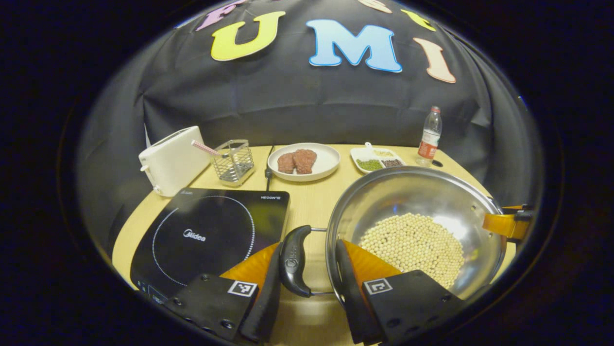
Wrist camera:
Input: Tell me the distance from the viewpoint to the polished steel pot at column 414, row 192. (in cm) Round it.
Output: It's about 22 centimeters away.
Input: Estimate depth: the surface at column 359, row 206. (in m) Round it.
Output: That's 0.19 meters.
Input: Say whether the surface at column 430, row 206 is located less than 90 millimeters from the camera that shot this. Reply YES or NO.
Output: NO.
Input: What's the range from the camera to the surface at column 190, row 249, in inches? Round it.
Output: 6 inches from the camera.
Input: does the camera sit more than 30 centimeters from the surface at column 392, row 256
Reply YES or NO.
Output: NO.
